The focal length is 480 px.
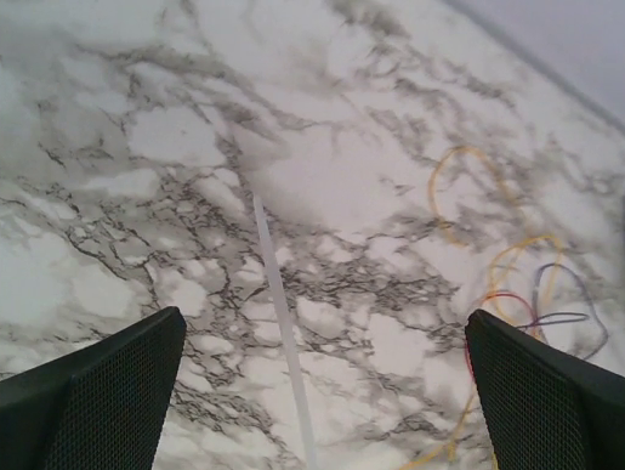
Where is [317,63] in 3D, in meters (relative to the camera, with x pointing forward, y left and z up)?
(0.367, -0.004, 0.129)

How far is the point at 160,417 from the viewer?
131 mm

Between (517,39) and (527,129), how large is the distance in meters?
0.121

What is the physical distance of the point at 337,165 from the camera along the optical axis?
1.158 feet

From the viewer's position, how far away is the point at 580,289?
1.568ft

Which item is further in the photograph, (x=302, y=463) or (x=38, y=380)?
(x=302, y=463)

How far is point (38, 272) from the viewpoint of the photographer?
241 millimetres

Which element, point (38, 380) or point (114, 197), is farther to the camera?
point (114, 197)

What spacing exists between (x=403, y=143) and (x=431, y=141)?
0.110 feet

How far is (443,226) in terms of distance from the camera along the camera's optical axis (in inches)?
15.57

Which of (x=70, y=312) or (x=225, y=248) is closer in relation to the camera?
(x=70, y=312)

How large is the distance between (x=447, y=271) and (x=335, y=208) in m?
0.114

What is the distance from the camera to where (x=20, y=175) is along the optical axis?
0.248m

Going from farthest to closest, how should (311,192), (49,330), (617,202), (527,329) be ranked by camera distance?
(617,202) > (527,329) > (311,192) > (49,330)

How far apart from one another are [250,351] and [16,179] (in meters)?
0.155

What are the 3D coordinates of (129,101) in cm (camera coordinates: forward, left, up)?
(28.6, 10.7, 7.8)

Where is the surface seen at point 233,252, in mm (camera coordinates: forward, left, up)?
(296, 48, -11)

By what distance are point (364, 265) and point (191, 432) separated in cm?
16.1

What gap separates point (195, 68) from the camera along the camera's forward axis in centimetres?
31.3

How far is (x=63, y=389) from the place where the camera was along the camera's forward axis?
86mm

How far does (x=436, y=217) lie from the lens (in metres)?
0.393

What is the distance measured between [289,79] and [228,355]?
0.652 ft

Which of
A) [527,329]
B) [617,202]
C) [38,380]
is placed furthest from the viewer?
[617,202]
